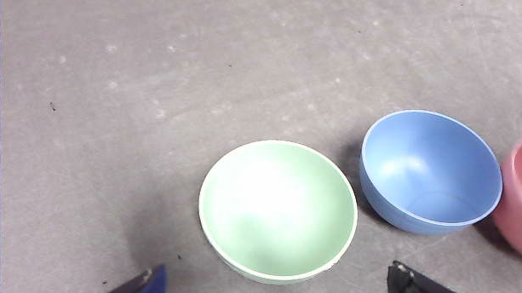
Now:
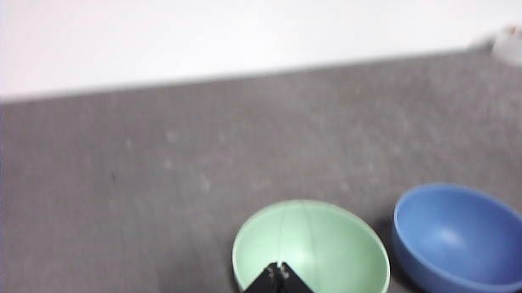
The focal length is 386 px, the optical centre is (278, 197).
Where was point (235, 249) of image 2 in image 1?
[202, 204]
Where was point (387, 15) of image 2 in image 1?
out of view
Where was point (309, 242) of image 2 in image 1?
[277, 180]
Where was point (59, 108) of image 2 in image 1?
out of view
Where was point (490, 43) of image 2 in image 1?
out of view
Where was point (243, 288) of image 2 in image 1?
[214, 247]
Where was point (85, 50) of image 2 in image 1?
out of view
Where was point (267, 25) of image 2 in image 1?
out of view
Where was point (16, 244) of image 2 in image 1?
out of view
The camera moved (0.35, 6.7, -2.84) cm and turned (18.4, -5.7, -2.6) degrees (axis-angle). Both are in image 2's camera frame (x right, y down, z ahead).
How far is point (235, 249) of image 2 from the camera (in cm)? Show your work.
Match in image 1: (202, 204)
Lens distortion: small
Corrected for the turn = (202, 204) rotated by (-18.4, 5.7, 2.6) degrees = (235, 329)
Disparity in y = 329 − 249 = 80 px
Pixels from centre = 329 − 197 = 132 px
Depth = (focal length × move down − pixels from centre × move ahead) / disparity = (386 × 6.7 − 132 × (-2.84)) / 80 = (2586.2 − (-374.88)) / 80 = 2961.08 / 80 = 37.0 cm
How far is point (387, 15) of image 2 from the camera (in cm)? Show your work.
Match in image 1: out of view, so can't triangulate
Depth ≈ 86.4 cm
